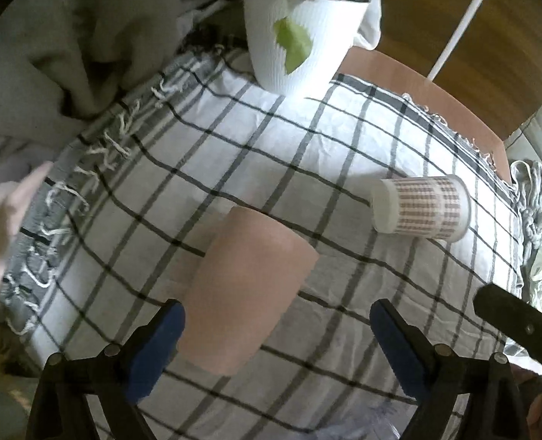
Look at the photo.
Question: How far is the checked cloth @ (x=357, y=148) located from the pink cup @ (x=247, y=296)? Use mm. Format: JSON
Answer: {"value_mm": 217}

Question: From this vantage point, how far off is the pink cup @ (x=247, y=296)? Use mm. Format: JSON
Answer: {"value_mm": 136}

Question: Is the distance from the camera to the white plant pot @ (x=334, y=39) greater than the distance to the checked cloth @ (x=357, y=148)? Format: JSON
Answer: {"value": false}

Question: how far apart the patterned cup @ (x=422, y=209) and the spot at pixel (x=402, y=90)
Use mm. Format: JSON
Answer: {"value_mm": 301}

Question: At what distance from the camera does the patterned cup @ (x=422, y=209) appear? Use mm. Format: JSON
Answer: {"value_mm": 179}

